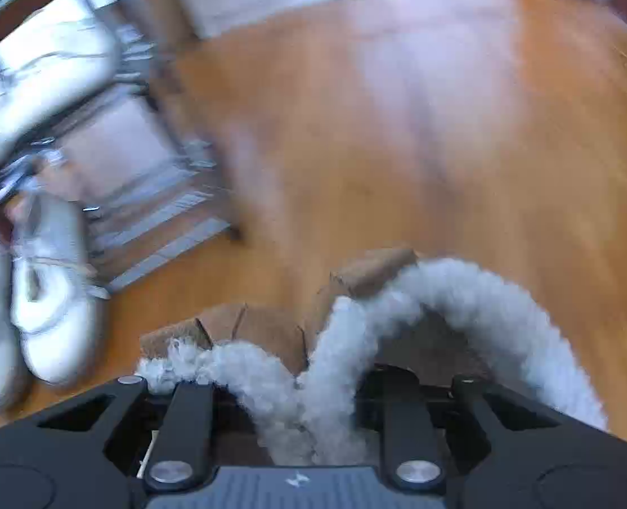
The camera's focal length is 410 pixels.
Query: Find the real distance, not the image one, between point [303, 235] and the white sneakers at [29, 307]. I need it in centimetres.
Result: 29.7 centimetres
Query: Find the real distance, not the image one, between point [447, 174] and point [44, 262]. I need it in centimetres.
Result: 42.7 centimetres
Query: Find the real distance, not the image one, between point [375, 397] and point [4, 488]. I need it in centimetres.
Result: 7.4 centimetres
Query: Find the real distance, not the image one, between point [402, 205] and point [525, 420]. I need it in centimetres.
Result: 32.2 centimetres
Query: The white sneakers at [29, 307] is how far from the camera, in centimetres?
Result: 36.2 centimetres
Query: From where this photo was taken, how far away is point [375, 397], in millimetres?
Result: 86 millimetres
